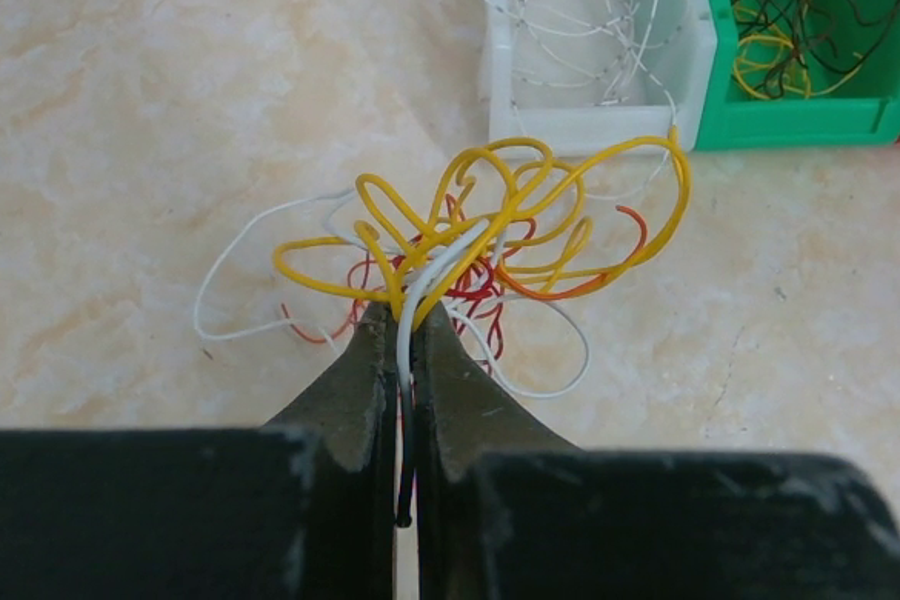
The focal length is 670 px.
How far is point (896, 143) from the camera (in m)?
0.419
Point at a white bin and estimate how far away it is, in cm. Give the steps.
Location: (573, 116)
Edge pixels: (486, 9), (708, 9)
Span in the image = 708 - 486 = 222 px
Actual span ≈ 12.1 cm
Distance = focal length × actual span / span in the image = 670 × 12.1 / 222 = 36.5 cm
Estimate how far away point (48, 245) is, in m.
0.397
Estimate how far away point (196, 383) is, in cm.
37.2
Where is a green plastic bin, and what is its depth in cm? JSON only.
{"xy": [857, 116], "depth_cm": 37.7}
